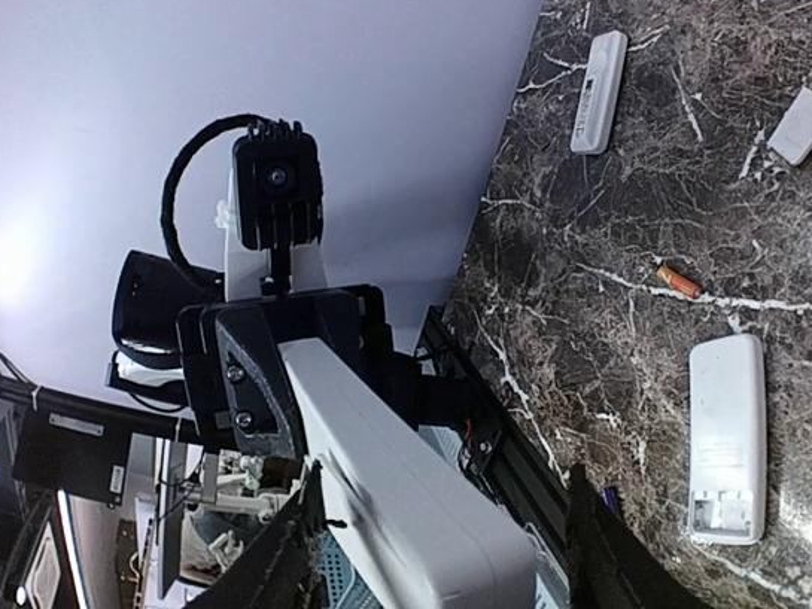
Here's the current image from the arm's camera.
Q: How far away along the pointing direction is the orange battery from the gripper fingertips?
A: In the pointing direction, the distance still to close between the jaws and the orange battery is 24.7 centimetres.
Q: Is the orange battery left or right of the robot hand?
A: To center on the orange battery, the arm must translate right.
